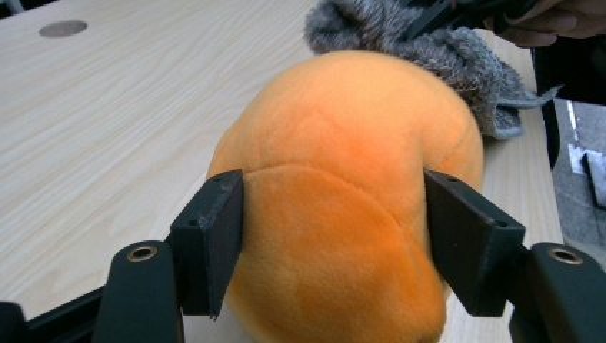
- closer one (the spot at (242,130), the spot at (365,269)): The spot at (365,269)
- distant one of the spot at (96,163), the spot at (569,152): The spot at (569,152)
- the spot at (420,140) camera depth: 0.10m
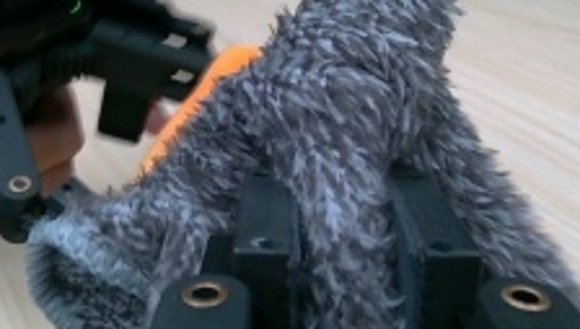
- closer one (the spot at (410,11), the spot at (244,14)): The spot at (410,11)
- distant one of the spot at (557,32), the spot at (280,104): The spot at (557,32)
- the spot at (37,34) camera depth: 0.18m
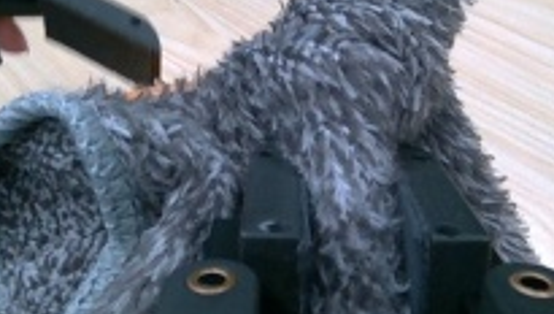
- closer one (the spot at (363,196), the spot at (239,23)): The spot at (363,196)
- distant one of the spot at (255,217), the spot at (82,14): The spot at (82,14)
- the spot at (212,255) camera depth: 0.08m
